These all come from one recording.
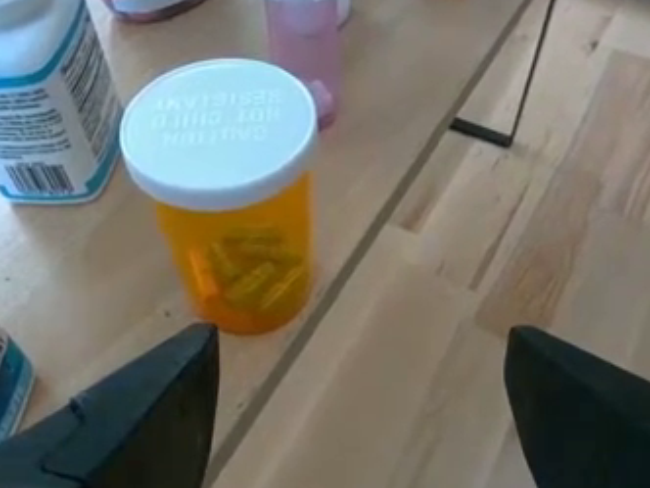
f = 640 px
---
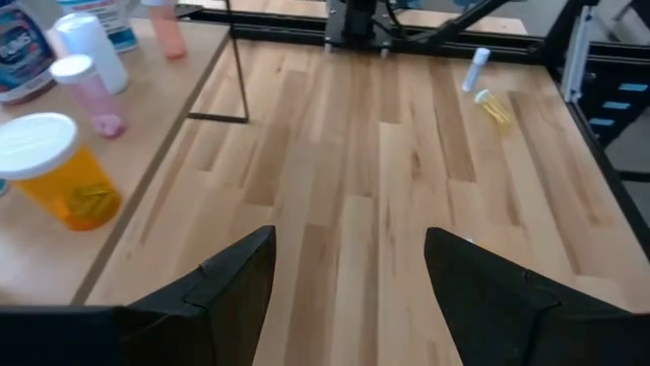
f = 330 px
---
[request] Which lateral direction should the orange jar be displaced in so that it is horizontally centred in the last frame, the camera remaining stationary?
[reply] Right.
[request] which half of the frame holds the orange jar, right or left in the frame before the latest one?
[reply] Left.
